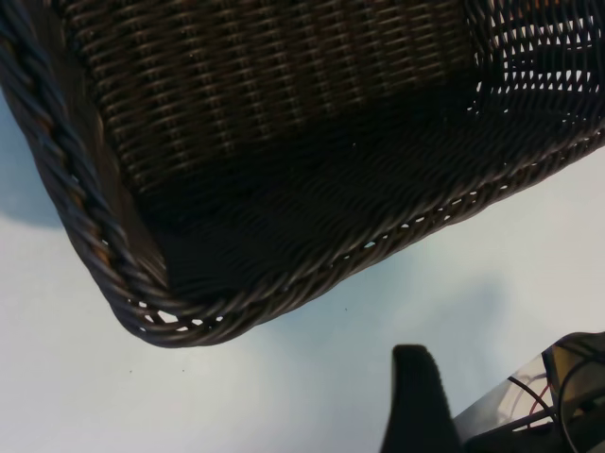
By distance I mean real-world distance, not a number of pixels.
Distance from the spot at (75, 286) to the spot at (274, 233)? Answer in a sentence.
Answer:
The real-world distance between the spot at (274, 233) and the spot at (75, 286) is approximately 81 mm.
At what distance from the camera does the spot at (252, 274) appear? Answer in a sentence.
Answer:
The spot at (252, 274) appears at a camera distance of 160 mm.
Measure how far the spot at (420, 257) and the spot at (252, 274) are from each other. Answer in a sentence.
Answer:
Measured point to point, the spot at (420, 257) and the spot at (252, 274) are 143 mm apart.
